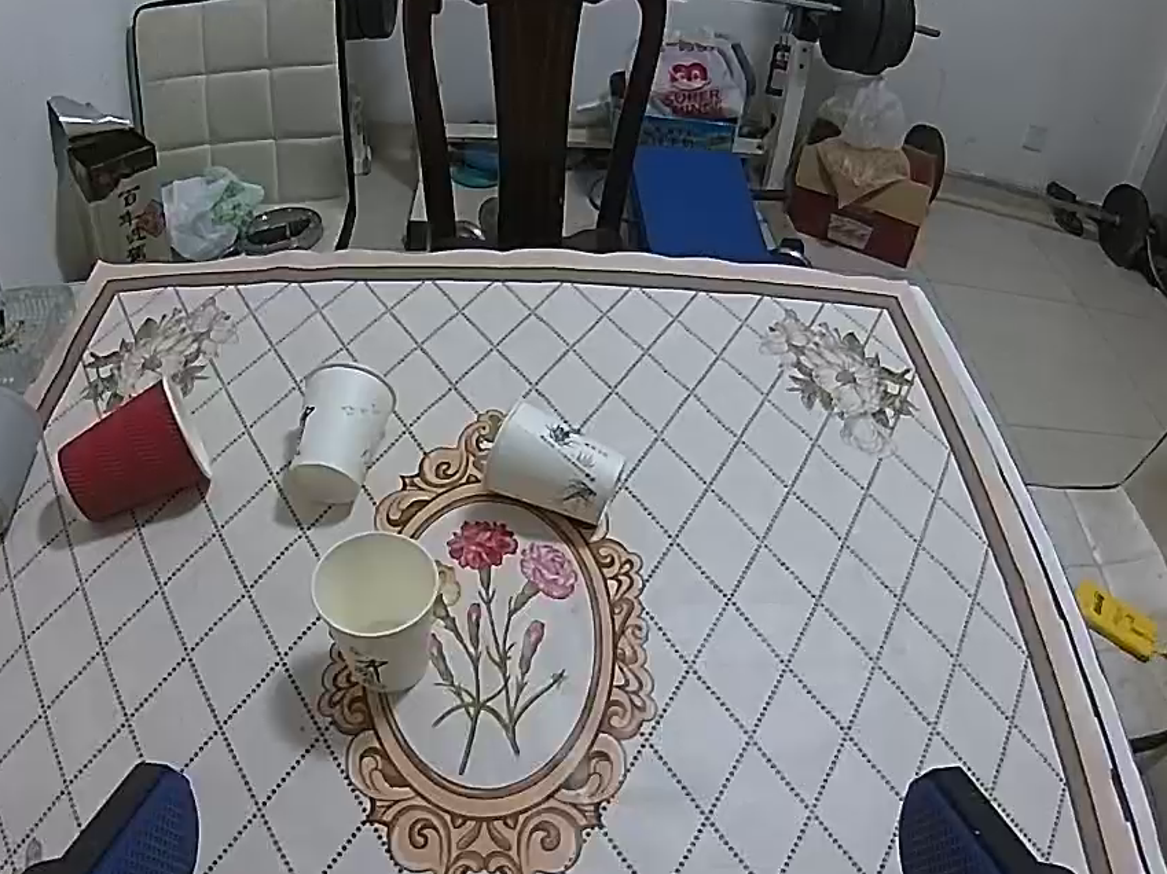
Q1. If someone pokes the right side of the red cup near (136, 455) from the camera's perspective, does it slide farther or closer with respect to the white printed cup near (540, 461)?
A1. farther

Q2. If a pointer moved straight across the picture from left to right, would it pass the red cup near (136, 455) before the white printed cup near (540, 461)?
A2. yes

